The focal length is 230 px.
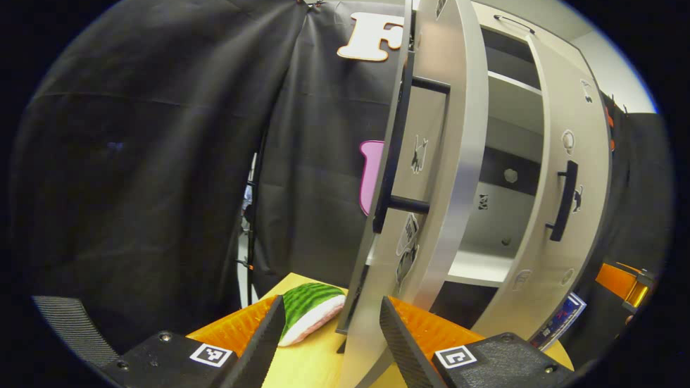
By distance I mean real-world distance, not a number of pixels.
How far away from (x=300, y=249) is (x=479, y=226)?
1.994 feet

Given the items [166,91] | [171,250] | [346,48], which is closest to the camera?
[166,91]

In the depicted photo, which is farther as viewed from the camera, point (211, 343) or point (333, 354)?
point (333, 354)

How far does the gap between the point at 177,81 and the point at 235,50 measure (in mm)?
213

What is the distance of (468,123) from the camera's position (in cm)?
9.8

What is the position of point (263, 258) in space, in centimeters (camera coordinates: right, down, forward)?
(-30.2, 27.3, 76.7)

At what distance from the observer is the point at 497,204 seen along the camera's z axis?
1.793 feet

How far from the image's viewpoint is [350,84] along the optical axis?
0.688 metres

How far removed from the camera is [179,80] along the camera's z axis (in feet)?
1.169

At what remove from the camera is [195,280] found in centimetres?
51.2

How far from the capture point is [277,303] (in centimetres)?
11.5

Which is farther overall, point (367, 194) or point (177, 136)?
point (367, 194)

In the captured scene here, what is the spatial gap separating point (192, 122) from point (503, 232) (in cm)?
91.2

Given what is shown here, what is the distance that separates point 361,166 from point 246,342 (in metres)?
0.669

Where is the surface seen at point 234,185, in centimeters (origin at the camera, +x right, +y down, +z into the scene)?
(-33.5, -3.1, 62.4)

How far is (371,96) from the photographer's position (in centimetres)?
67.7

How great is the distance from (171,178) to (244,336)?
20.04 inches

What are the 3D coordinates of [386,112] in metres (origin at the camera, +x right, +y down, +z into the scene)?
(0.135, -0.298, 0.673)

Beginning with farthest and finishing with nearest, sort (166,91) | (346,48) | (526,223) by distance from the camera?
(346,48) → (526,223) → (166,91)

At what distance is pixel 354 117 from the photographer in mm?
699

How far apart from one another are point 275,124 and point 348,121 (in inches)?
9.59

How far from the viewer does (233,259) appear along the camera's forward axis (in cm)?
70.6

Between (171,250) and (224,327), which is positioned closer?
(224,327)
